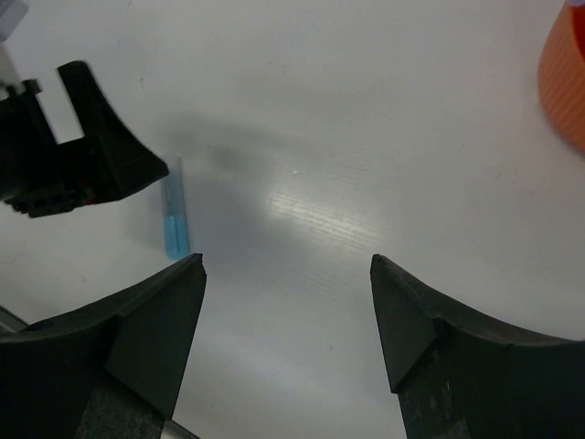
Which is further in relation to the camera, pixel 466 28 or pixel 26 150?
pixel 466 28

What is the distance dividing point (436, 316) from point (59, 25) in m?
0.640

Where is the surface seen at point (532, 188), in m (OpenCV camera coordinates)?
(0.188, -0.023, 0.289)

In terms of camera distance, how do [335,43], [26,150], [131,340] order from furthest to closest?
[335,43], [26,150], [131,340]

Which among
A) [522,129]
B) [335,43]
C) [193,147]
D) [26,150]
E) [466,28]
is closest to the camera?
[26,150]

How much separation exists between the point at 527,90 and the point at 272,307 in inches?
11.67

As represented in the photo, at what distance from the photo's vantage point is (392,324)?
0.368ft

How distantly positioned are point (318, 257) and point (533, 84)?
0.237 metres

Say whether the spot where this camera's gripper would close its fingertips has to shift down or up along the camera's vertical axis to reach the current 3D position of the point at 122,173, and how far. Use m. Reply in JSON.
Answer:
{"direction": "up", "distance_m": 0.053}

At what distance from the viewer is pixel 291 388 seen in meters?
0.329

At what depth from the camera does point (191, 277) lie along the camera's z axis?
0.430 ft

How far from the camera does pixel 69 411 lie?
66 mm

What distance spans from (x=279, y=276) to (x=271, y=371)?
0.292 feet

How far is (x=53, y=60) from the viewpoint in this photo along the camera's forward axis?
50.2 centimetres

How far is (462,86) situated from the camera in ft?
1.042

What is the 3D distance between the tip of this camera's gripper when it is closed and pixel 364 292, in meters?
0.188

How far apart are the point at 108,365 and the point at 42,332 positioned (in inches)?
0.58

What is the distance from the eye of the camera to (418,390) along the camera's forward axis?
0.088 metres

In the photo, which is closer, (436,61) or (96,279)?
(436,61)

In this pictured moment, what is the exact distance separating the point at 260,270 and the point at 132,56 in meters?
0.326

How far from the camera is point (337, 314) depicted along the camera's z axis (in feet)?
1.065

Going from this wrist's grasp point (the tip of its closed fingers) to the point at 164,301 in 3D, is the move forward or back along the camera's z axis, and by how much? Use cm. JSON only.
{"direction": "back", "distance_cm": 4.3}

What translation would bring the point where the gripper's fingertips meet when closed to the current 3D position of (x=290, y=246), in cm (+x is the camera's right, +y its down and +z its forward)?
(-0.4, 1.0, 19.9)

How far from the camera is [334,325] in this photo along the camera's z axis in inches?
12.77

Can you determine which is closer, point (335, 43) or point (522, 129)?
point (522, 129)

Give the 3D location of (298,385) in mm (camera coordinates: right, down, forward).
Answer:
(-2, 154, 327)

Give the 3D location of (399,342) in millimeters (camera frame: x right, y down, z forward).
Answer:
(29, 37, 105)
